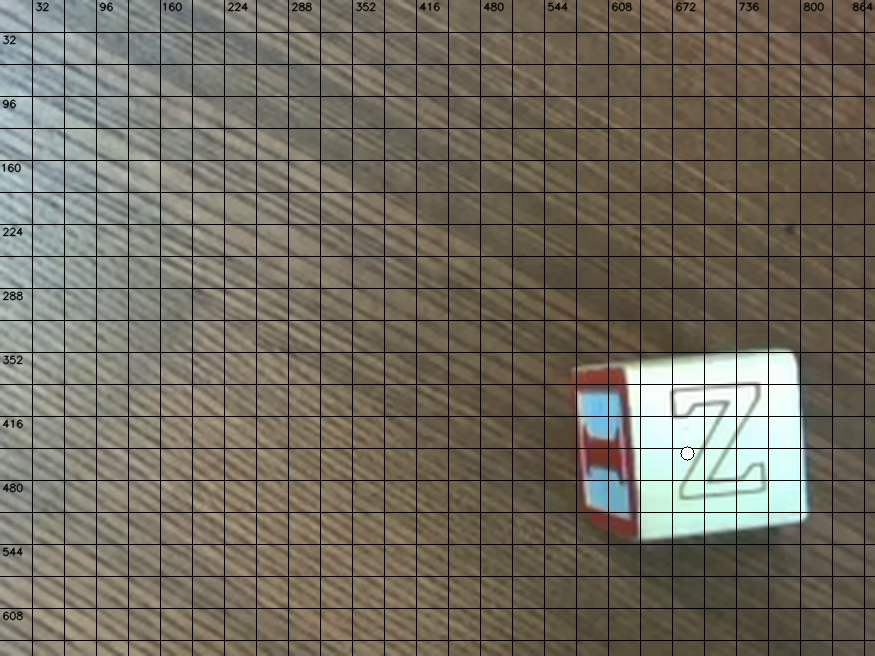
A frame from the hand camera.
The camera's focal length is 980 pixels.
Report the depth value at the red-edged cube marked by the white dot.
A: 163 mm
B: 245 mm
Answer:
A
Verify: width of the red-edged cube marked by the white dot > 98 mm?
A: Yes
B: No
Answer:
B
